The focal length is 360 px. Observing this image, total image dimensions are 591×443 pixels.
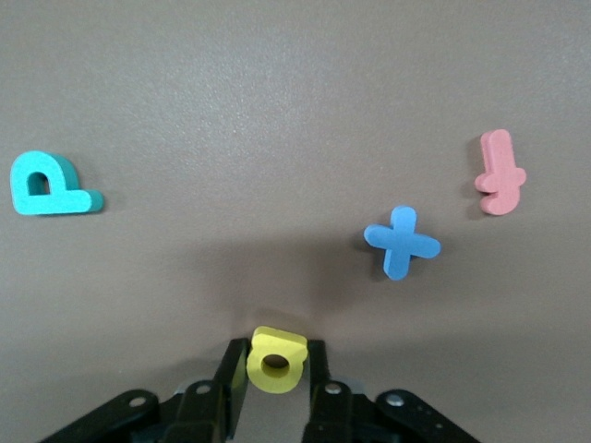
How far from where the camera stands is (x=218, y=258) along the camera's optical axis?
0.498ft

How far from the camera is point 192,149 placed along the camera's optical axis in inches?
5.77

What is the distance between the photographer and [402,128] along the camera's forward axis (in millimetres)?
145

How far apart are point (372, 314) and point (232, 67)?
0.118m

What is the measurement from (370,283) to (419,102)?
7.7cm

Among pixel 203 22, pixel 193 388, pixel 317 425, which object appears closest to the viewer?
pixel 317 425

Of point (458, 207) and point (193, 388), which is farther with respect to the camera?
point (458, 207)

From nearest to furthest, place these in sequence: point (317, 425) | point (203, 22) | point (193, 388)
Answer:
point (317, 425) < point (193, 388) < point (203, 22)

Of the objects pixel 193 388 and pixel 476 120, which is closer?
pixel 193 388

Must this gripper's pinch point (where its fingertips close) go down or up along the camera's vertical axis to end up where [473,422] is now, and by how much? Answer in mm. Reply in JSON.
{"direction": "down", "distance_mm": 26}

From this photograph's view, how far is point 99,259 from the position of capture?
15.2 cm

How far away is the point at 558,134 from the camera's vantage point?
14.4cm

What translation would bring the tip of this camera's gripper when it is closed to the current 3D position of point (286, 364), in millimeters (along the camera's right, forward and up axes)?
(5, -8, 2)

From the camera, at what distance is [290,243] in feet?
0.494

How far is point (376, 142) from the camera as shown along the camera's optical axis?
0.146 metres

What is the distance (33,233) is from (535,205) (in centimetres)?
21.2

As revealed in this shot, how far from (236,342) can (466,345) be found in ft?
0.328

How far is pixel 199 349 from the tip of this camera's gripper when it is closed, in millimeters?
35

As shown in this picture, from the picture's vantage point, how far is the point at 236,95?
0.472 ft

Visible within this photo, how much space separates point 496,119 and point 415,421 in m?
0.118

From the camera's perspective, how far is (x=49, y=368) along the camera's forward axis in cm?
15.8

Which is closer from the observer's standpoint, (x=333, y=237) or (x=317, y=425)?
(x=317, y=425)

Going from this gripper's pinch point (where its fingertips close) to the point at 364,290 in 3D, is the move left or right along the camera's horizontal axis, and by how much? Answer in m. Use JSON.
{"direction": "right", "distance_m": 0.038}

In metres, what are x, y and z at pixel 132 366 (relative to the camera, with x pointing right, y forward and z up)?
(-0.074, 0.157, -0.063)

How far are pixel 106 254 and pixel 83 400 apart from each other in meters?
0.068

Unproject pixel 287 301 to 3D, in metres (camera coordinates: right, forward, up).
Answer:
(-0.005, 0.154, -0.033)

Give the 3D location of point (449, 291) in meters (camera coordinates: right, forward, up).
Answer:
(0.064, 0.152, -0.028)
